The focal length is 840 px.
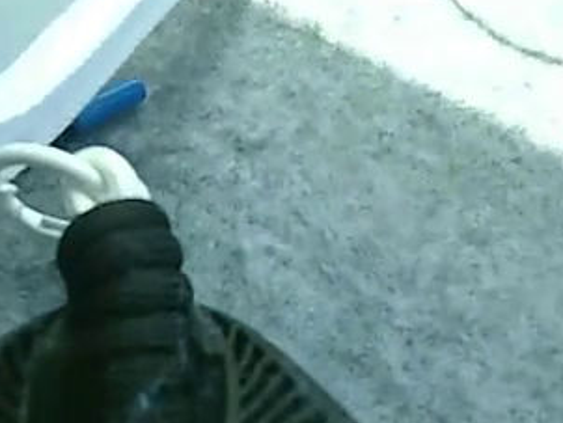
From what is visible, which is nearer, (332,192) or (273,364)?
(273,364)

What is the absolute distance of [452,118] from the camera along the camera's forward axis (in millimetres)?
279

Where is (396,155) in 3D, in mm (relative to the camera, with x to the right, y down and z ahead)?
(36, -18, 271)

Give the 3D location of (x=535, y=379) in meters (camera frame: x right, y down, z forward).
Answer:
(0.072, 0.047, 0.253)

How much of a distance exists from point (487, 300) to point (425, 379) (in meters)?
0.03

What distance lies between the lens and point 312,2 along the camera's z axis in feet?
0.94

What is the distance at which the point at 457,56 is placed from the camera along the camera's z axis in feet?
0.94

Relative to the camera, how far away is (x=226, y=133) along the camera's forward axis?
10.45 inches

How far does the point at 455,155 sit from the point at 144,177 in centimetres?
9.9

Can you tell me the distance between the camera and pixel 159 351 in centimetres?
11.1

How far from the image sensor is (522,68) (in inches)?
11.39

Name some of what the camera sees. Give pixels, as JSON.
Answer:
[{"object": "pull cord", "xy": [122, 280]}]

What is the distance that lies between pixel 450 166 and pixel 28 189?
13.1cm

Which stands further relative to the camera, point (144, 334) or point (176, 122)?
point (176, 122)

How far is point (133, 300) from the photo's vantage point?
4.40 inches

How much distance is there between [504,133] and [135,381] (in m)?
0.20

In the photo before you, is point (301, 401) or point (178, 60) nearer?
point (301, 401)

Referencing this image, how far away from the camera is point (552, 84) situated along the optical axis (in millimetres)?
289
